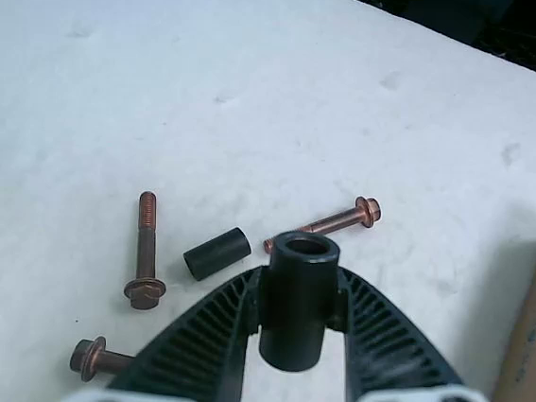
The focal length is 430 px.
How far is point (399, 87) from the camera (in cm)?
39.5
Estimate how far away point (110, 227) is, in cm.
26.7
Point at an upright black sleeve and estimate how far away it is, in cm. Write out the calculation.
Position in the image: (302, 300)
Opposite edges: (301, 232), (301, 371)
Span in the image = 371 - 232 = 139 px
Actual span ≈ 4.4 cm
Distance from the camera = focal length * actual span / span in the image = 430 * 4.4 / 139 = 13.6 cm
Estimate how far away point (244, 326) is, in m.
0.115
